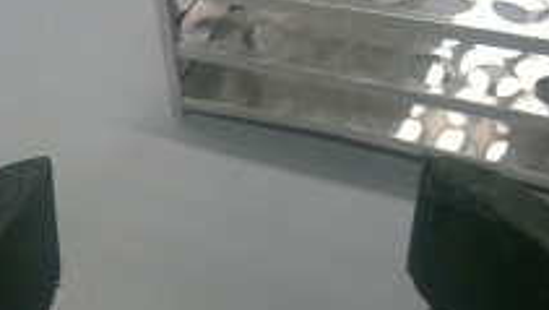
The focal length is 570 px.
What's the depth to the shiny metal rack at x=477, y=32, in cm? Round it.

It's roughly 20 cm from the lens.

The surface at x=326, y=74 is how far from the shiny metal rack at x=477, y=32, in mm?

About 55 mm apart.

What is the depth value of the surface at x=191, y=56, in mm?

Maybe 246 mm.

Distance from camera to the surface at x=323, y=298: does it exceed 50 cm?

No.

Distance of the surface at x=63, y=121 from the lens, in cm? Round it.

About 27 cm.

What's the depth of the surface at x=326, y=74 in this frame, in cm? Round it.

Looks like 23 cm.

